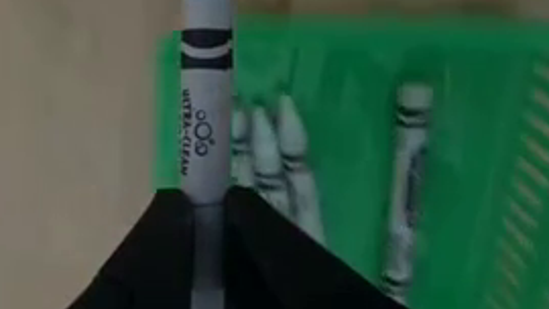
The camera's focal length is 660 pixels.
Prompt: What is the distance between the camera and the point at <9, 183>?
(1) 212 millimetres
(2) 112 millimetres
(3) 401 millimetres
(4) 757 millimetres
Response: 1

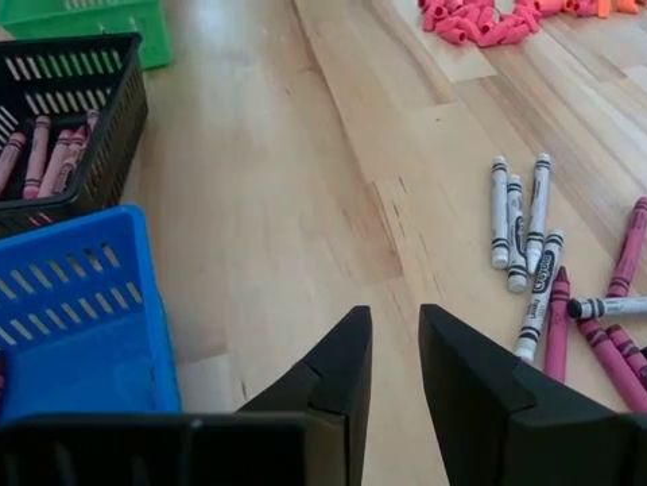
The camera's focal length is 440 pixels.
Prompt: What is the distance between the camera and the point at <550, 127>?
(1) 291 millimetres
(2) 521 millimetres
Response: 1

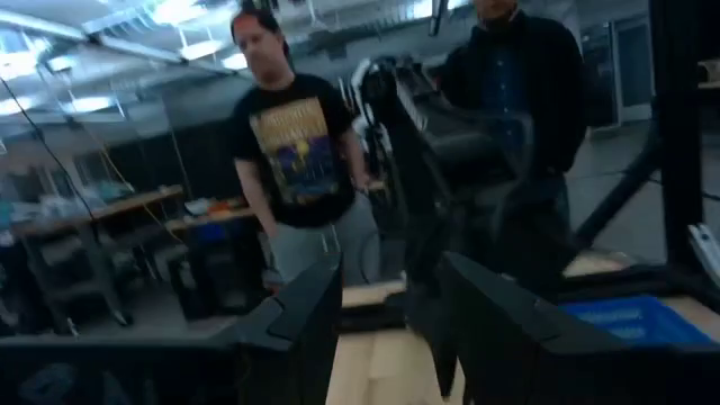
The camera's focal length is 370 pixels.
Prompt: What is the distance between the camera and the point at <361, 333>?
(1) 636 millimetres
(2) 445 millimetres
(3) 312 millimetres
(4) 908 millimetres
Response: 1

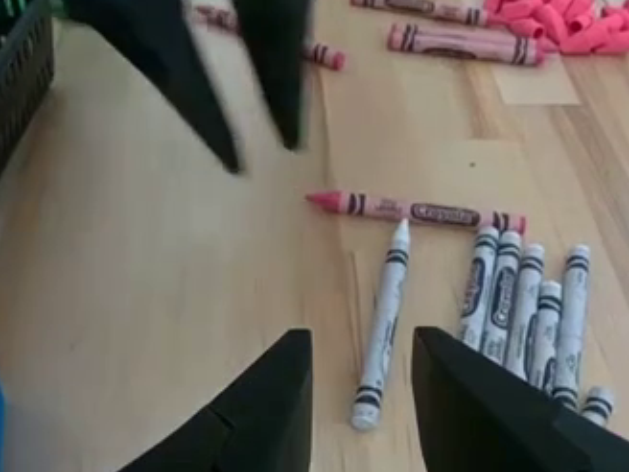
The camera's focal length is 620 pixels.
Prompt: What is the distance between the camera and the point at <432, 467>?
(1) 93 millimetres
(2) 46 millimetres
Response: 1

